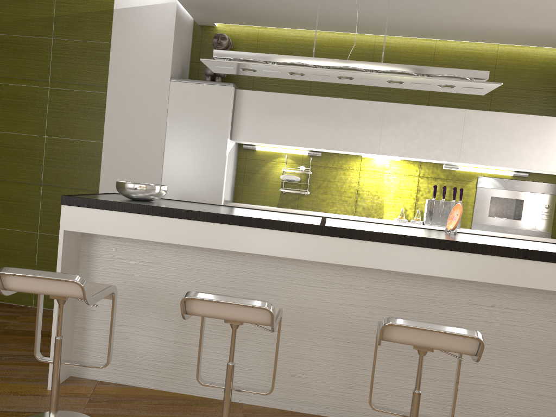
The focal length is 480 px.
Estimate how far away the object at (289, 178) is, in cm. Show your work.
Opposite edges: (280, 176), (300, 178)
True size ≈ 18.0 cm
Size in the image = √((300 - 280)² + (178 - 176)²) = 20 px
Distance = focal length × true size / size in the image = 480 × 18.0 / 20 = 432.0 cm
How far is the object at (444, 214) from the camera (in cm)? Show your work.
Opposite edges: (425, 204), (462, 204)
True size ≈ 31.8 cm
Size in the image = 462 - 425 = 37 px
Distance = focal length × true size / size in the image = 480 × 31.8 / 37 = 412.5 cm
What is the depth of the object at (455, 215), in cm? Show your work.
Opposite edges: (460, 202), (448, 231)
True size ≈ 19.4 cm
Size in the image = √((460 - 448)² + (231 - 202)²) = 31 px
Distance = focal length × true size / size in the image = 480 × 19.4 / 31 = 300.4 cm
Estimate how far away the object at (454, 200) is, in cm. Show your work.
Opposite edges: (456, 187), (451, 208)
True size ≈ 18.5 cm
Size in the image = √((456 - 451)² + (208 - 187)²) = 22 px
Distance = focal length × true size / size in the image = 480 × 18.5 / 22 = 403.6 cm
